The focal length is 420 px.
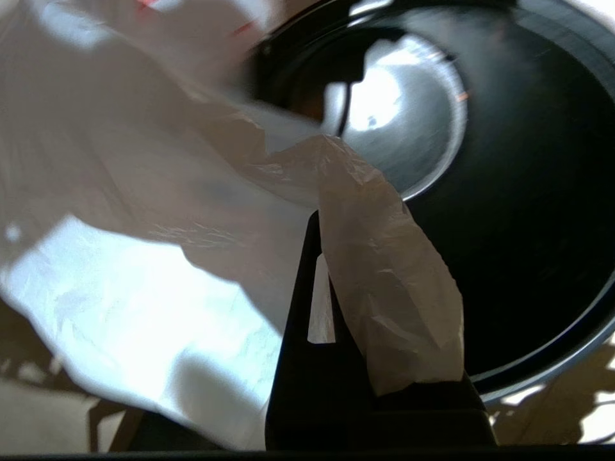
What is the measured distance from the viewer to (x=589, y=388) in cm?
57.9

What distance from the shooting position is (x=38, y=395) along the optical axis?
25.96 inches

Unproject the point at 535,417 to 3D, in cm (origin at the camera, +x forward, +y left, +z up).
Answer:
(60.4, -33.1, -27.2)

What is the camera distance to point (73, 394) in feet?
2.15

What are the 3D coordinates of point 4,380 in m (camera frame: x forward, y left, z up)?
(0.648, 0.476, -0.235)

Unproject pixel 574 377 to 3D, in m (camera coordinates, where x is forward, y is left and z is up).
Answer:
(0.572, -0.366, -0.202)

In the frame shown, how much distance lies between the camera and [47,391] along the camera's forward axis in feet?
2.15

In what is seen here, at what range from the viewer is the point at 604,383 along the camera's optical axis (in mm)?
573

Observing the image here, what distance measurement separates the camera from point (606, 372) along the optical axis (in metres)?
0.57

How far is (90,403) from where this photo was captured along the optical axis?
66.5 cm

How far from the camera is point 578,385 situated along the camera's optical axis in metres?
0.58

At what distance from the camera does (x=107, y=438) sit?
2.272 ft
